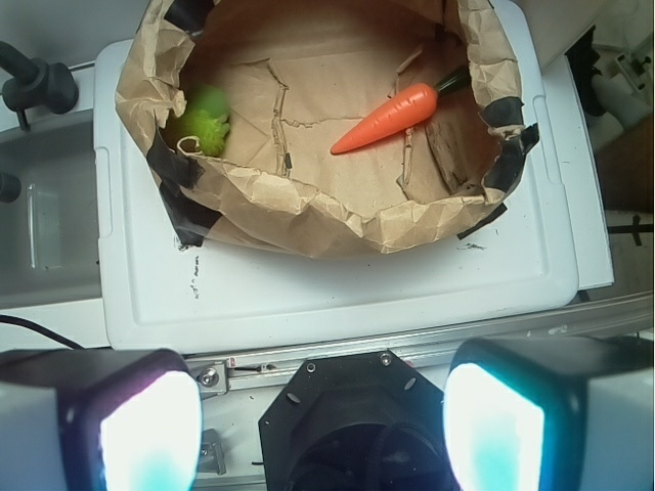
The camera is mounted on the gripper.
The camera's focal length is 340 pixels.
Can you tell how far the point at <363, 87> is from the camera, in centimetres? Maybe 30.7 centimetres.
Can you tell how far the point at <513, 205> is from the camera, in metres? Roughly 0.312 metres.
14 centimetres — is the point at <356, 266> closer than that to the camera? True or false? False.
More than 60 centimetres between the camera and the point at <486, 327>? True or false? False.
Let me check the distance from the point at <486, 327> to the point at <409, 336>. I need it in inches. The distance is about 2.9 inches.
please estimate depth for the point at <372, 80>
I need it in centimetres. 30.8 centimetres from the camera.
